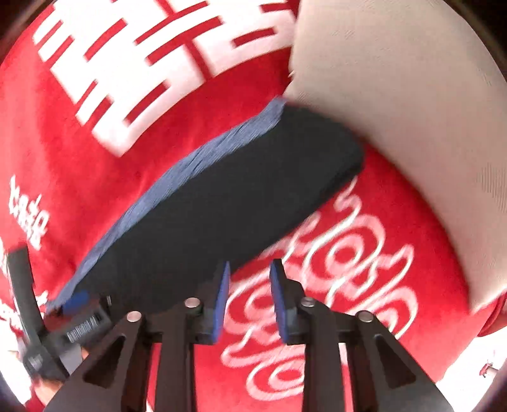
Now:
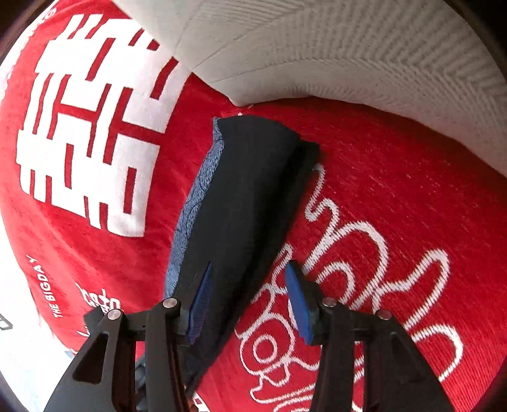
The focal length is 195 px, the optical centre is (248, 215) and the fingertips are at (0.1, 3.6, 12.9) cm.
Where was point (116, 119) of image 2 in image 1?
[188, 33]
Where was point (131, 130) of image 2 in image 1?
[192, 52]
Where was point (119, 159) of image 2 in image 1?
[161, 67]
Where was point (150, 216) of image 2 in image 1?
[143, 141]
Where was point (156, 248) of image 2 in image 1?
[124, 176]
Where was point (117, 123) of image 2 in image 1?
[186, 37]
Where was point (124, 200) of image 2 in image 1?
[132, 109]
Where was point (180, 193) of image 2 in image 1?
[186, 137]
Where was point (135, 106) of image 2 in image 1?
[212, 38]
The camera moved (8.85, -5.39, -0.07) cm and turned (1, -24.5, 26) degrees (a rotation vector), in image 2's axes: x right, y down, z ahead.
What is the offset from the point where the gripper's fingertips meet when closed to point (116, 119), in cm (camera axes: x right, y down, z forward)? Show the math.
In image 1: (188, 33)
Lens distortion: large, but it has little effect on this depth
With the camera's turn undone = (188, 33) rotated by (-1, 24.5, -26) degrees = (207, 80)
Parallax in x = 207 - 116 = 91 px
Pixels from centre = 207 - 248 = -41 px
Depth = (focal length * move right - pixels from centre * move ahead) / parallax = (195 * 8.85 - (-41) * (-0.07)) / 91 = (1725.75 - 2.87) / 91 = 1722.88 / 91 = 18.9 cm
Right of the camera: about -17.5 cm
Down from the camera: about -12.7 cm
From the fingertips = (right, down, depth) - fingertips = (-17.5, -12.7, 18.9) - (0.1, 3.6, 12.9) = (-17.6, -16.3, 6.0) cm
Would closing now pinch that exact spot? no
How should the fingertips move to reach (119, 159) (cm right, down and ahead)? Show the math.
In image 1: (161, 67)
Lens distortion: too large to triangulate
Depth by eye: about 23.0 cm
Right of the camera: about -18.9 cm
Down from the camera: about -8.3 cm
From the fingertips = (right, down, depth) - fingertips = (-18.9, -8.3, 23.0) - (0.1, 3.6, 12.9) = (-19.0, -11.9, 10.1) cm
Would closing now pinch that exact spot? no
